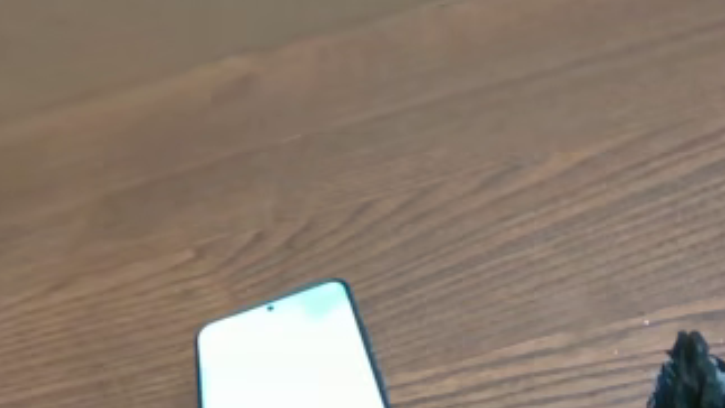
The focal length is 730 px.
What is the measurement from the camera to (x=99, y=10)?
1.902 ft

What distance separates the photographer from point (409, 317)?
0.333 metres

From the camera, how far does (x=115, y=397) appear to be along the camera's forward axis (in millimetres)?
337

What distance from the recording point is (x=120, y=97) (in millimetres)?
605

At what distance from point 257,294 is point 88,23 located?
34.0cm

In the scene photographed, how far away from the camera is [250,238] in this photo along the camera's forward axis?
1.337ft

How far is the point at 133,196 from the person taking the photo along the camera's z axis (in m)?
0.472

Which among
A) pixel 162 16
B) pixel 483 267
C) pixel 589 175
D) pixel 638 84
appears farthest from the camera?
pixel 162 16

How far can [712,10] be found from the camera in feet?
1.584

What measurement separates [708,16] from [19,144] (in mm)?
523

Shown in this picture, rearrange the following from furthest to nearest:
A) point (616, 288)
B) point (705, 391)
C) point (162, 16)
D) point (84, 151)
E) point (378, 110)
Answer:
point (162, 16) > point (84, 151) > point (378, 110) > point (616, 288) > point (705, 391)

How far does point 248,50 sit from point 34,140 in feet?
0.624

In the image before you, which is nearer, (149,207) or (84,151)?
(149,207)

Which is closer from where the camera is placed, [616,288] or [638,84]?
[616,288]

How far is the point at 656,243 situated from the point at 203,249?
9.12 inches

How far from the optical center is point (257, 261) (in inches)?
15.35

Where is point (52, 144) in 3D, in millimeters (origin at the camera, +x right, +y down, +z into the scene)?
(-247, -47, 565)

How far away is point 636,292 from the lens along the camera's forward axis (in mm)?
315

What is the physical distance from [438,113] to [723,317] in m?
0.216

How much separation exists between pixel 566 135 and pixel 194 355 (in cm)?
23.1

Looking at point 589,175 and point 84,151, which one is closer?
point 589,175

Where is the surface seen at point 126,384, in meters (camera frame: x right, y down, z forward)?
(-0.110, 0.083, 0.342)

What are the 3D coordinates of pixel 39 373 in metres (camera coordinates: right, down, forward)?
(-0.160, 0.083, 0.361)
